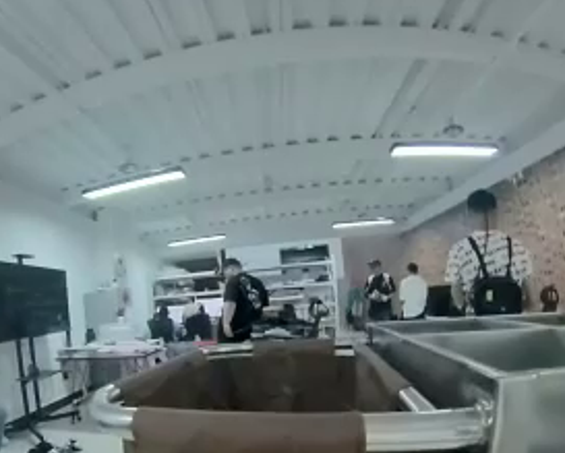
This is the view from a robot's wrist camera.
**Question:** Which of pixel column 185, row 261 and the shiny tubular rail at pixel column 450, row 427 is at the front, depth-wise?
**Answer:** The shiny tubular rail at pixel column 450, row 427

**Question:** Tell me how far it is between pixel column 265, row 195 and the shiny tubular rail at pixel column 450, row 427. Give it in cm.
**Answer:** 461.4 cm

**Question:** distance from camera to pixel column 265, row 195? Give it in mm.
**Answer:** 4732 mm

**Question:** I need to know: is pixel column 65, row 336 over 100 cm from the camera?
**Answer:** Yes

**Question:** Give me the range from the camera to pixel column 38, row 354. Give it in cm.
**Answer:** 236.2 cm

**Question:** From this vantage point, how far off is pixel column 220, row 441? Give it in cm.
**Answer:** 16.4 cm

